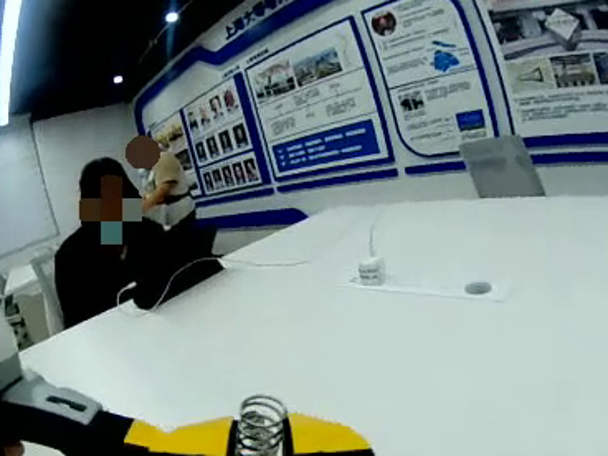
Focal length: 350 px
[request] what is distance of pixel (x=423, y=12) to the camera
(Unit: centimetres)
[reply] 178.5
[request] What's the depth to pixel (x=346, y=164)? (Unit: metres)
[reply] 2.597
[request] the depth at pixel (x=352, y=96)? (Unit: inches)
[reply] 92.5
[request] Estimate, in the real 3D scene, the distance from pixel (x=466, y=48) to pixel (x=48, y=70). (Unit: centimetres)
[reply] 414.3
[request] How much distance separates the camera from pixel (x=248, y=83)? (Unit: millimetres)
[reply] 2922
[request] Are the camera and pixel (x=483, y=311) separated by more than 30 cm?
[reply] yes
